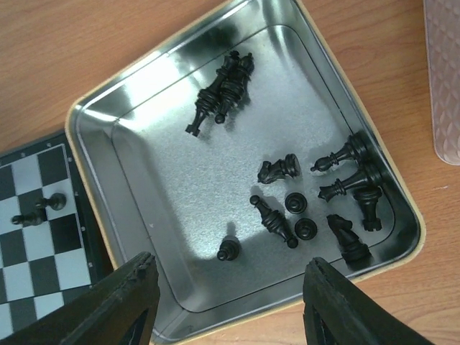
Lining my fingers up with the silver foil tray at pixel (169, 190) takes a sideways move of 5 cm to the left.
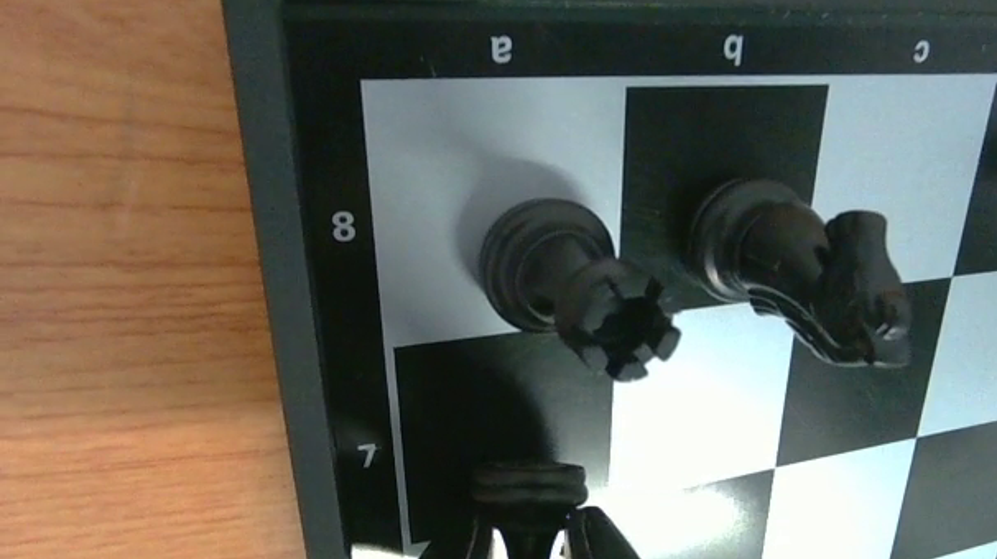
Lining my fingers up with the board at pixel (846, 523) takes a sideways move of 6 cm to the right.
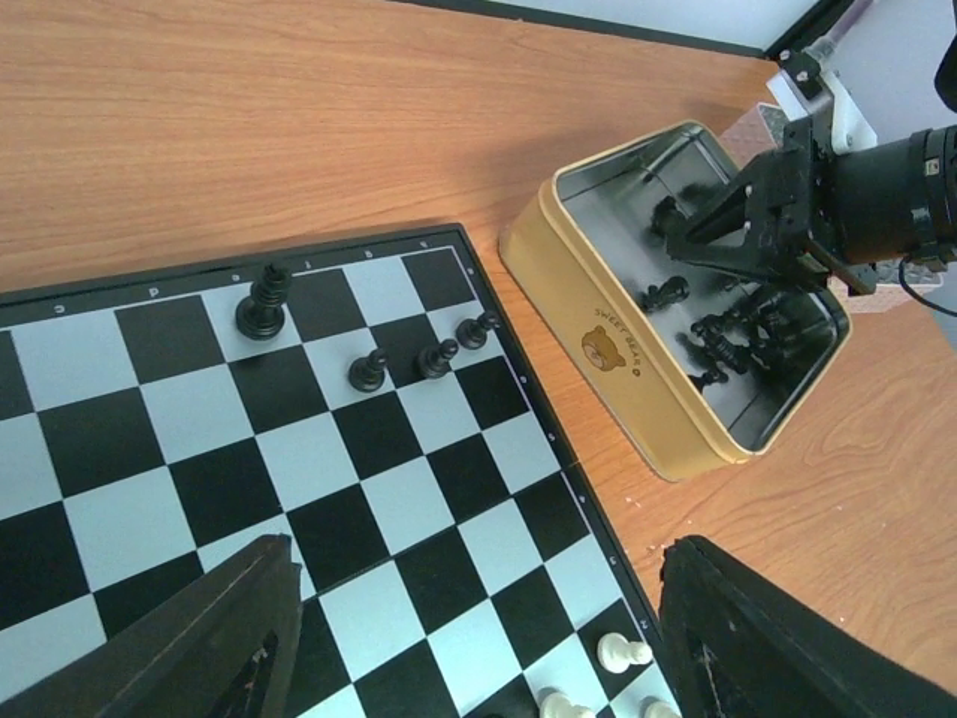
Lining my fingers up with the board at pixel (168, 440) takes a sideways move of 11 cm to the left.
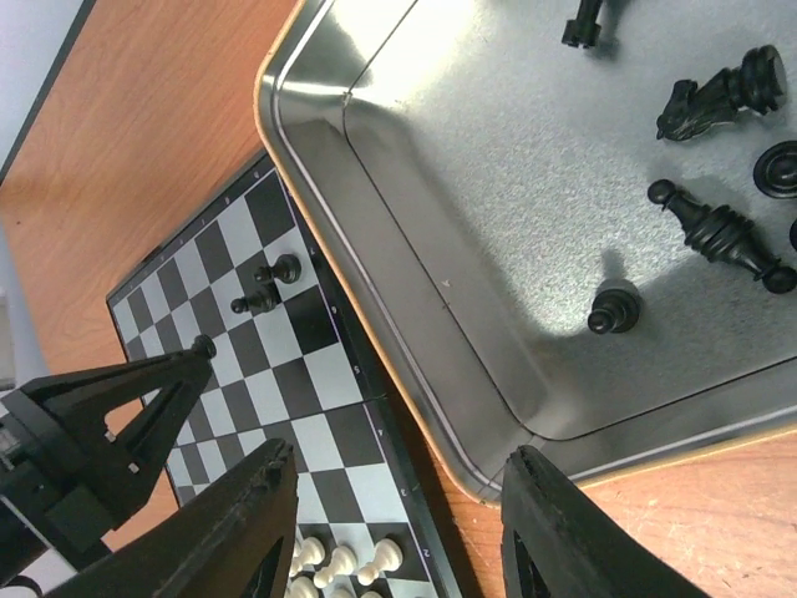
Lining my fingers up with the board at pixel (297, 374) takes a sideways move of 6 cm to the left.
